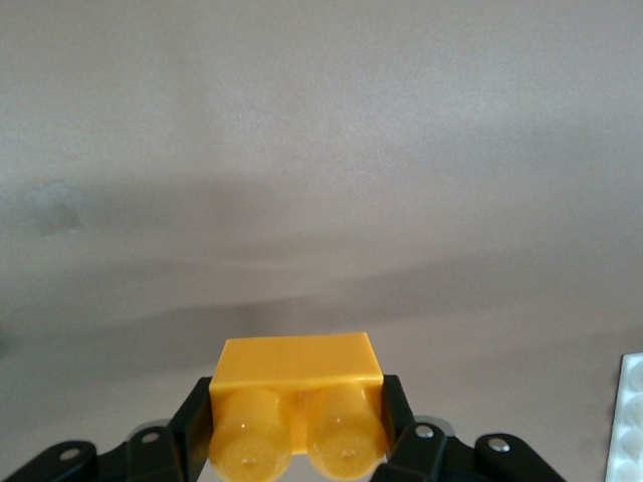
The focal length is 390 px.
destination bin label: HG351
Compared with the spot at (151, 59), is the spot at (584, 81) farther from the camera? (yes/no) yes
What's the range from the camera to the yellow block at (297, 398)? 13.5 cm
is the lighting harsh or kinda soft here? it's fairly soft and dim, with blurry shadows on the surface.
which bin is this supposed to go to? bin HG351
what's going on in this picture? a black gripper has a yellow toy brick between its fingers over a plain greyish surface, with part of a pale studded piece at the right edge.
